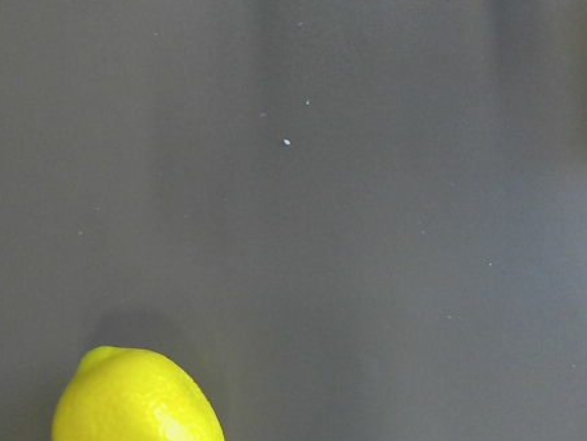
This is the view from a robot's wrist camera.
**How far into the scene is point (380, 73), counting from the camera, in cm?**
32 centimetres

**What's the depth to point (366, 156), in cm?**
31 centimetres

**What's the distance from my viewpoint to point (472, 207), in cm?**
31 centimetres

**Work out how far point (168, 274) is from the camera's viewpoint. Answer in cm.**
32 centimetres

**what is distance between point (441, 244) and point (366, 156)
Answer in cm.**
6 centimetres

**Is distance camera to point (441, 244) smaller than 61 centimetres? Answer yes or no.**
yes

